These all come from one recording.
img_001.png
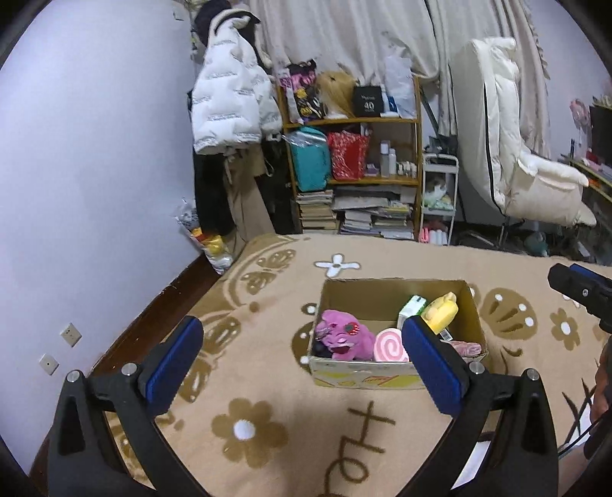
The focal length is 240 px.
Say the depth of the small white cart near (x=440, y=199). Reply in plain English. By my estimate, the small white cart near (x=440, y=199) is 42.1 inches from the camera.
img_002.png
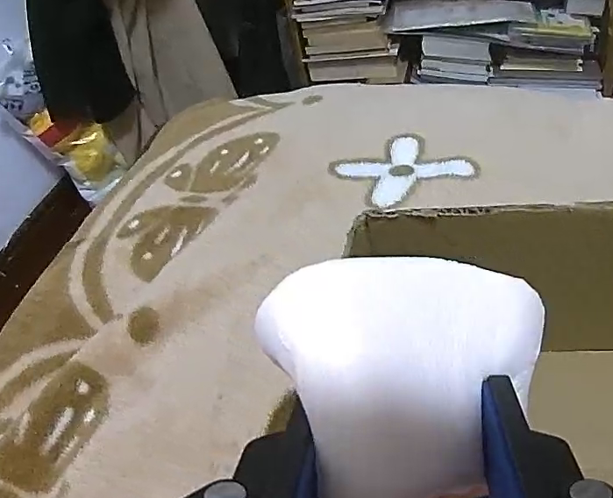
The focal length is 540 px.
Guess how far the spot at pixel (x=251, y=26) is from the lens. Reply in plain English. Looking through the camera, the spot at pixel (x=251, y=26) is about 44.4 inches away.
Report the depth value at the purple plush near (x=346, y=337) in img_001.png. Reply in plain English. The depth of the purple plush near (x=346, y=337) in img_001.png is 10.6 inches.
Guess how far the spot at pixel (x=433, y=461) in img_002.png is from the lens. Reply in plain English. The distance from the camera to the spot at pixel (x=433, y=461) in img_002.png comes out to 4.3 inches.
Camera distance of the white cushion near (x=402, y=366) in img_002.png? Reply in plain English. The camera sees the white cushion near (x=402, y=366) in img_002.png at a depth of 4.5 inches.
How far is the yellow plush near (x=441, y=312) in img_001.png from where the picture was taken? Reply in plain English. The yellow plush near (x=441, y=312) in img_001.png has a depth from the camera of 11.4 inches.
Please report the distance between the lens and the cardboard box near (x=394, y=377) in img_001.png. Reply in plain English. The depth of the cardboard box near (x=394, y=377) in img_001.png is 10.5 inches.
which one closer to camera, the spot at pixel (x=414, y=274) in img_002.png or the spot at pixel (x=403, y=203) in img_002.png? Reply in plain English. In the depth comparison of the spot at pixel (x=414, y=274) in img_002.png and the spot at pixel (x=403, y=203) in img_002.png, the closer one is the spot at pixel (x=414, y=274) in img_002.png.
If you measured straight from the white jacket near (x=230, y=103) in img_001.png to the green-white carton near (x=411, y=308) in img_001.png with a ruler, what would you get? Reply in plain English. The direct distance between the white jacket near (x=230, y=103) in img_001.png and the green-white carton near (x=411, y=308) in img_001.png works out to 37.2 inches.
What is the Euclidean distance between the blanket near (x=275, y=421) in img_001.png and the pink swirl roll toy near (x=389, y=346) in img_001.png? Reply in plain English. The pink swirl roll toy near (x=389, y=346) in img_001.png lies at a distance from the blanket near (x=275, y=421) in img_001.png of about 8.1 inches.
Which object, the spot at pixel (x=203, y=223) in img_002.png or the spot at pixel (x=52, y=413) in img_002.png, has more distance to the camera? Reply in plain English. Looking at the spot at pixel (x=203, y=223) in img_002.png and the spot at pixel (x=52, y=413) in img_002.png, the one further back is the spot at pixel (x=203, y=223) in img_002.png.
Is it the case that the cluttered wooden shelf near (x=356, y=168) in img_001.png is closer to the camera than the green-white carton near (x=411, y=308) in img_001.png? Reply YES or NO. NO
